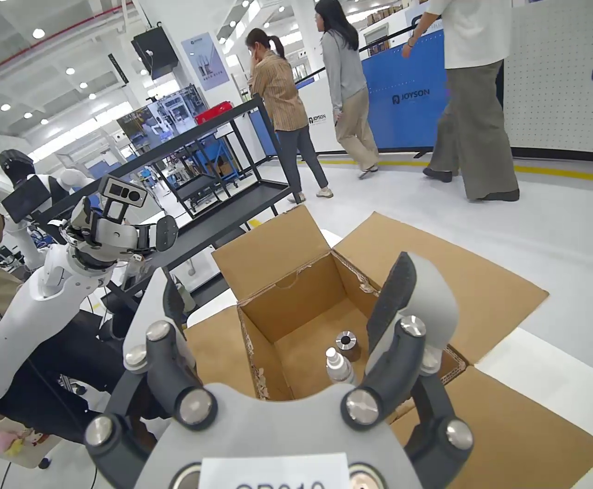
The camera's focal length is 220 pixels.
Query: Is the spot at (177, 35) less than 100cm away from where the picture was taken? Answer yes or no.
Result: No.
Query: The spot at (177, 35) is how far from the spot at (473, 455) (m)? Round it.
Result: I get 4.16m.
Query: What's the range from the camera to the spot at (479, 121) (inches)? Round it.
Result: Looks like 48in.
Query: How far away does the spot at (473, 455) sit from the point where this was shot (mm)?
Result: It's about 157mm away.
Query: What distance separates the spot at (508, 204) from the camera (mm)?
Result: The camera is 1408mm from the spot at (508, 204).
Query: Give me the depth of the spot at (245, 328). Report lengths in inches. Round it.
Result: 16in.
